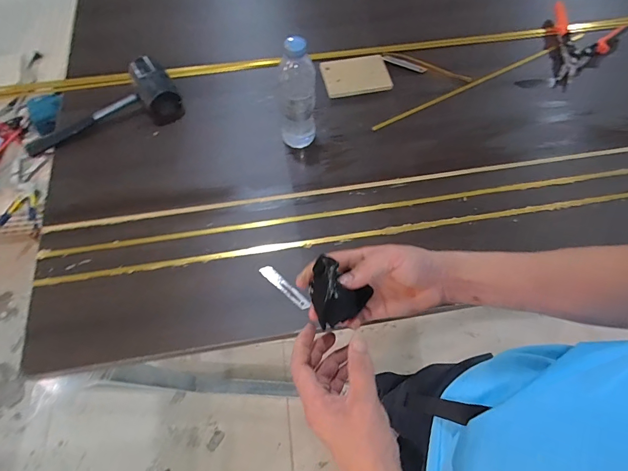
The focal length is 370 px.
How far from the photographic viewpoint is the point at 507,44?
0.862 meters

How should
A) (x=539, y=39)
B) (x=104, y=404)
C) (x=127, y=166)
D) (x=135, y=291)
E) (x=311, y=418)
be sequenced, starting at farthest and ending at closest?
(x=104, y=404) > (x=539, y=39) > (x=127, y=166) > (x=135, y=291) > (x=311, y=418)

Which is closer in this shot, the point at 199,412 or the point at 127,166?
the point at 127,166

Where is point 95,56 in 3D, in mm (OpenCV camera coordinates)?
(-548, -448, 927)

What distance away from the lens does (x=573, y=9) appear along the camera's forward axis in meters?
1.188

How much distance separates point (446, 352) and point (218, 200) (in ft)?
3.519

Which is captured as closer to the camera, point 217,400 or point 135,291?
point 135,291

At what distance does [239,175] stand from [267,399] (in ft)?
3.062

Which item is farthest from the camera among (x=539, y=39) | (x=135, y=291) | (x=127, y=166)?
(x=539, y=39)

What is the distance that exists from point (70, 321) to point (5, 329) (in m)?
1.227

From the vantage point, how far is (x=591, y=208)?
2.240ft

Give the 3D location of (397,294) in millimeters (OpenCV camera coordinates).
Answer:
(95, 67, 419)

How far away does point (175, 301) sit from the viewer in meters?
0.604

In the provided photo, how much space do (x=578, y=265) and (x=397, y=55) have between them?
0.639 metres

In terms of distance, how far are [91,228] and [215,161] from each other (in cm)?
25.0

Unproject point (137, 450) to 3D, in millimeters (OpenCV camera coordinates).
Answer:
(-594, 724, 1246)

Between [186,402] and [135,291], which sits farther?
[186,402]

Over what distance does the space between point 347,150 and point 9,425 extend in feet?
4.979

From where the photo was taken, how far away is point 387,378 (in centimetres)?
108.7

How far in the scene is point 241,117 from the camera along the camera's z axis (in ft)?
2.493

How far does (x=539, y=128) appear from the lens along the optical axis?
30.15 inches

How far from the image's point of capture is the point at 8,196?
1.435 m

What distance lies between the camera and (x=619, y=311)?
1.206ft
